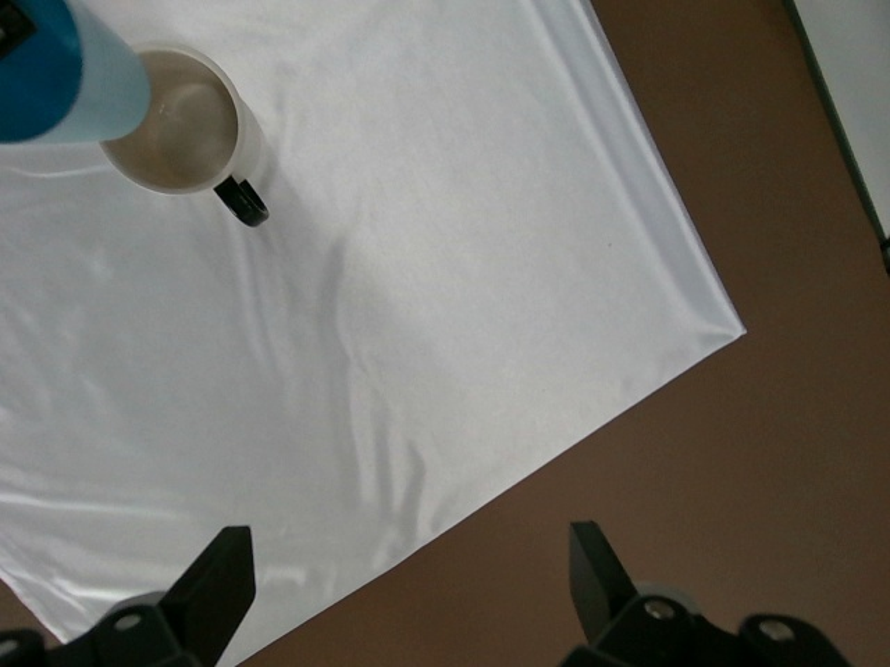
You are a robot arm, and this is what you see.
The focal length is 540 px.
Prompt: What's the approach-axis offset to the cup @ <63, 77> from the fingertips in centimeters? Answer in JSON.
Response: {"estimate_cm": 10.2}

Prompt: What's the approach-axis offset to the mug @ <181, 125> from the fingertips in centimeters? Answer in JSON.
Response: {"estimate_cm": 28.2}

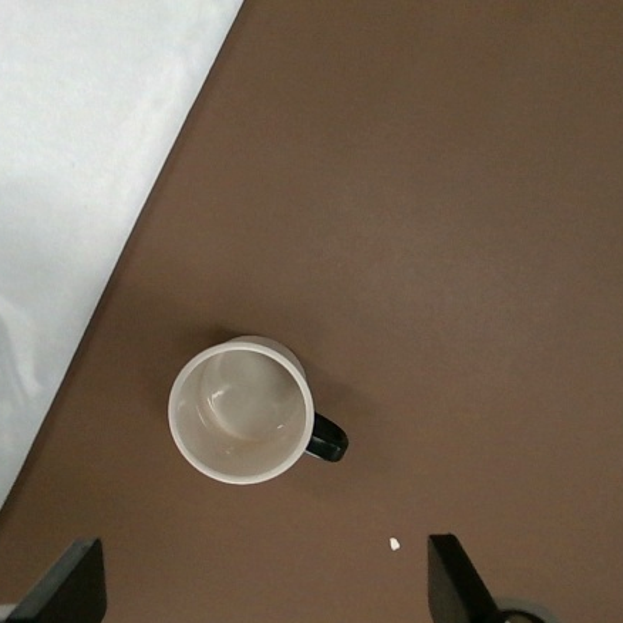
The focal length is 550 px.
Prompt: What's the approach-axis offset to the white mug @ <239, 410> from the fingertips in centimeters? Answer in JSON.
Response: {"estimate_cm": 27.8}

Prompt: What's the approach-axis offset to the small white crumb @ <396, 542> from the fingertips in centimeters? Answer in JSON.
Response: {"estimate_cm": 27.6}

